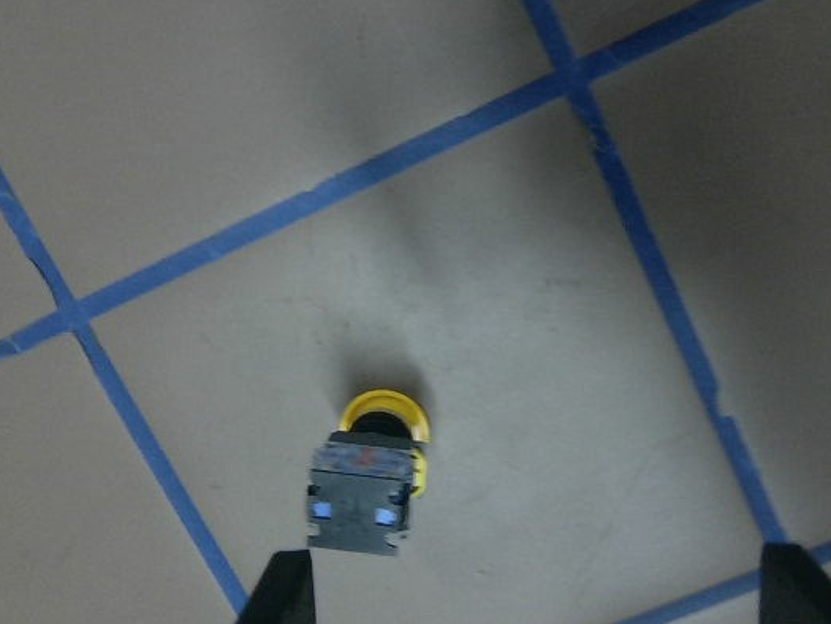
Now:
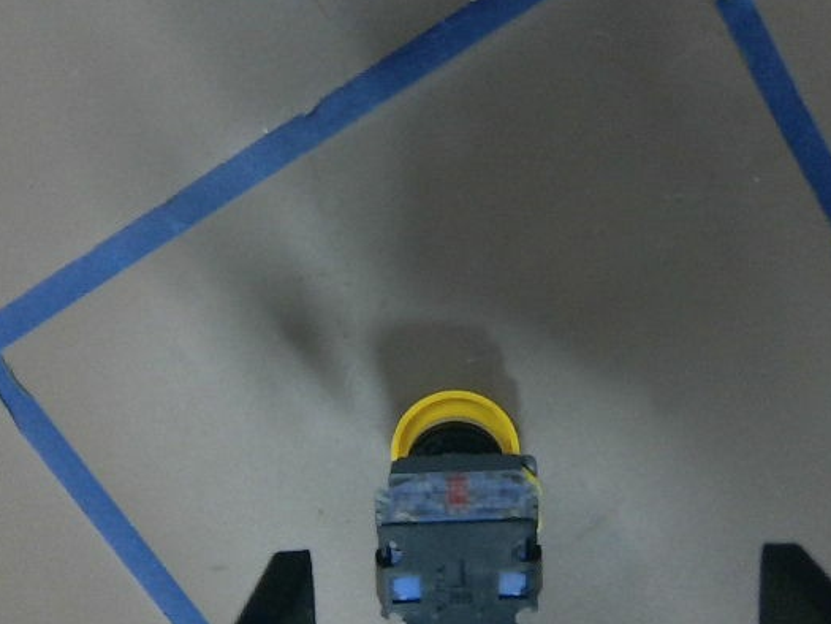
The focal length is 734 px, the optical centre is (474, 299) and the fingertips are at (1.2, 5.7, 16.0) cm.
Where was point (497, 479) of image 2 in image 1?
[392, 453]
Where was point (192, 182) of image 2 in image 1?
[227, 227]
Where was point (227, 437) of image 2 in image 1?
[231, 400]
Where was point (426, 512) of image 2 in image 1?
[340, 466]
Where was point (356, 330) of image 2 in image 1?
[327, 340]
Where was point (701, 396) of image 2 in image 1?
[562, 420]
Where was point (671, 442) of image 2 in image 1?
[537, 448]
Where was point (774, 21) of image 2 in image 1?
[633, 172]
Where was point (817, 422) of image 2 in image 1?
[643, 449]
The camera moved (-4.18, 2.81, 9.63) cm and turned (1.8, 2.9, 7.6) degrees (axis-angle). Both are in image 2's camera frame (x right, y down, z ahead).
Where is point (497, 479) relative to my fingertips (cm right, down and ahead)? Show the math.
Match in image 1: (392, 453)
Lens distortion: small
With the camera's turn undone = (392, 453) rotated by (-1.8, -2.9, -7.6) degrees = (376, 490)
Shift in x = 376 - 497 = -121 px
Pixels from centre = 376 - 474 = -98 px
Depth = (focal length * move right - pixels from centre * move ahead) / shift = (734 * (-4.18) - (-98) * 9.63) / (-121) = (-3068.12 - (-943.74)) / (-121) = -2124.38 / (-121) = 17.6 cm
Right of the camera = (x - centre x) * depth / focal length = (497 - 474) * 17.6 / 734 = 0.6 cm
Down from the camera = (y - centre y) * depth / focal length = (479 - 299) * 17.6 / 734 = 4.3 cm
Offset = (right, down, depth) - fingertips = (0.6, 4.3, 17.6) - (1.2, 5.7, 16.0) = (-0.6, -1.4, 1.6) cm
Between the fingers? no
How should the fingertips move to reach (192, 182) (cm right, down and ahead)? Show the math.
Match in image 1: (227, 227)
Lens distortion: small
With the camera's turn undone = (227, 227) rotated by (-1.8, -2.9, -7.6) degrees = (179, 285)
Shift in y = 285 - 182 = 103 px
Pixels from centre = 285 - 299 = -14 px
Depth = (focal length * move down - pixels from centre * move ahead) / shift = (734 * 2.81 - (-14) * 9.63) / 103 = (2062.54 - (-134.82)) / 103 = 2197.36 / 103 = 21.3 cm
Right of the camera = (x - centre x) * depth / focal length = (192 - 474) * 21.3 / 734 = -8.2 cm
Down from the camera = (y - centre y) * depth / focal length = (182 - 299) * 21.3 / 734 = -3.4 cm
Offset = (right, down, depth) - fingertips = (-8.2, -3.4, 21.3) - (1.2, 5.7, 16.0) = (-9.4, -9.1, 5.3) cm
Between the fingers? no
